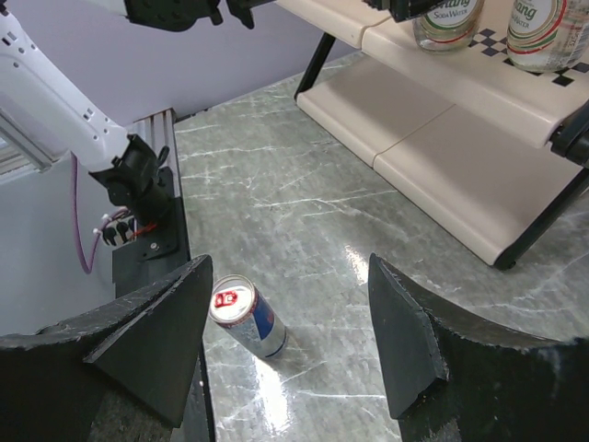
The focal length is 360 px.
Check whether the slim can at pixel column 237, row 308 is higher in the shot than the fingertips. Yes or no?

No.

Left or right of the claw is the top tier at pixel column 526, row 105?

Right.

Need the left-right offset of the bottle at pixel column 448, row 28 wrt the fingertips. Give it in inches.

Right: 5.5 in.

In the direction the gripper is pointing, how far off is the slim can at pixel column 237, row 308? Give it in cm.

7.6 cm.

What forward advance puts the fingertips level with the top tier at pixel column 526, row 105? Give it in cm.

17.9 cm.

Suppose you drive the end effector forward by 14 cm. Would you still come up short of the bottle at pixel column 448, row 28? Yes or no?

Yes.

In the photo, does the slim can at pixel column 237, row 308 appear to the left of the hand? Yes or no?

Yes.

